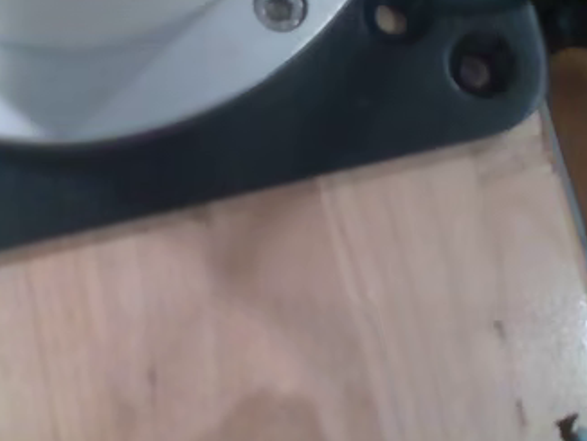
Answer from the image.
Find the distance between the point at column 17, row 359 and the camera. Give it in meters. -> 0.179 meters
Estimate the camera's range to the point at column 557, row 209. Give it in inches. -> 7.7 inches
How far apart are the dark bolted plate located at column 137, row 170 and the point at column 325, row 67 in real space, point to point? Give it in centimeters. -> 3.6 centimeters
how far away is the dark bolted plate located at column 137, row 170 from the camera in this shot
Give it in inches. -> 7.1 inches
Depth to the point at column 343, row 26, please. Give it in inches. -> 7.4 inches
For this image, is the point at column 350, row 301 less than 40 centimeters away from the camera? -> yes
